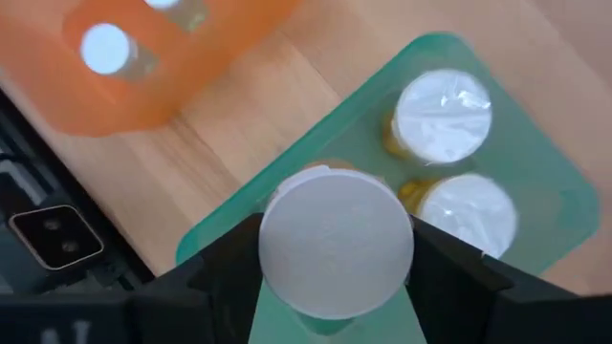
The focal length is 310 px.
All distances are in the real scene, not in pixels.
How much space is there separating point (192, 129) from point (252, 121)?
4.6 cm

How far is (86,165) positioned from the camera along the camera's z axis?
236mm

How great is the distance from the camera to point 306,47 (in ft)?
0.729

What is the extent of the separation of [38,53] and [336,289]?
29.1 cm

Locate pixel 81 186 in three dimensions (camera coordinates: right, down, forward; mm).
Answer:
(-172, 13, 236)

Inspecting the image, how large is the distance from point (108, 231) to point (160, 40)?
14.8cm

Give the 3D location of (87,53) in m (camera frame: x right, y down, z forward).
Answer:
(-0.117, -0.063, 0.165)

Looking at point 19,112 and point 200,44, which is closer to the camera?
point 200,44

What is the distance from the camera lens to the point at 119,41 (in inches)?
6.41

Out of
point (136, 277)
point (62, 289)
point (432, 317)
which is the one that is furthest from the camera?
point (136, 277)

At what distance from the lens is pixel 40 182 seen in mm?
228

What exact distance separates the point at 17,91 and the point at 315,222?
0.286m

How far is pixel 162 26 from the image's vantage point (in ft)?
0.755

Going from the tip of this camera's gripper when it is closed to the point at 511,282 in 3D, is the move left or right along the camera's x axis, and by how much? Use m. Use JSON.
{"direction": "right", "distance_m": 0.030}

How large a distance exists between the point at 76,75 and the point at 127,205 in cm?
10.8

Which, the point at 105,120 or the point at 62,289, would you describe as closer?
the point at 62,289

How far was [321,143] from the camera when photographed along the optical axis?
0.724ft

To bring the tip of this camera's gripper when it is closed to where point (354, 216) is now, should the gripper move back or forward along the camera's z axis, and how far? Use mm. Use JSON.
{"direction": "back", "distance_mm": 23}

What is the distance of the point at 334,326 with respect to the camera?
0.221m

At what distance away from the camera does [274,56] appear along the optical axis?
0.224 meters

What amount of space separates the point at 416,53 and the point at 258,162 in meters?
0.125

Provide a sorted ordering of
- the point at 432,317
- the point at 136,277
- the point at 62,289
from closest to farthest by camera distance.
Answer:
the point at 432,317 → the point at 62,289 → the point at 136,277

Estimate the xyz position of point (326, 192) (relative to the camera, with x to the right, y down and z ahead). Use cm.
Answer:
(0.6, 0.6, 8.6)

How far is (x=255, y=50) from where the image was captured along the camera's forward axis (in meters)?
0.225

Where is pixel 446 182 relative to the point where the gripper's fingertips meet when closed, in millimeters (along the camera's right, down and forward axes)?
(57, -12, 39)

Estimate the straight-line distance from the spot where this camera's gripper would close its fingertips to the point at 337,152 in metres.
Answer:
0.116

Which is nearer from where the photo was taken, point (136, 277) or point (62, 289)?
point (62, 289)
